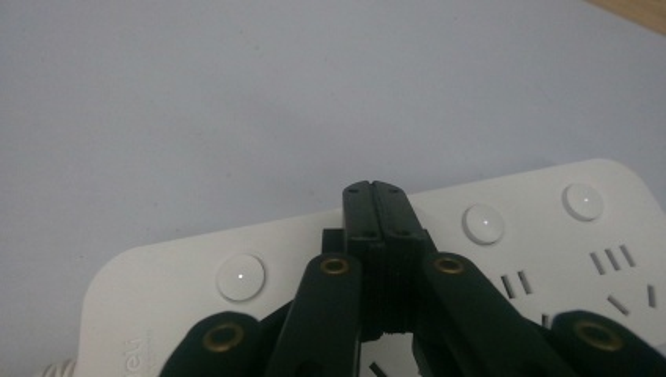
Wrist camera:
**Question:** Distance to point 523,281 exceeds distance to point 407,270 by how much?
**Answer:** 3.9 cm.

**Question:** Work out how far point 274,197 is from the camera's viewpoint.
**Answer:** 15.2 cm.

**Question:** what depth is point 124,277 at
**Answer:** 10.3 cm.

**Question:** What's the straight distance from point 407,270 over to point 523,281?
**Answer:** 6.2 cm.

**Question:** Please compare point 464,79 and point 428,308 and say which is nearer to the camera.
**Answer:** Point 428,308.

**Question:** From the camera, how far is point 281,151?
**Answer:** 16.2 cm.

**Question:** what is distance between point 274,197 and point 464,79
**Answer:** 12.4 cm.

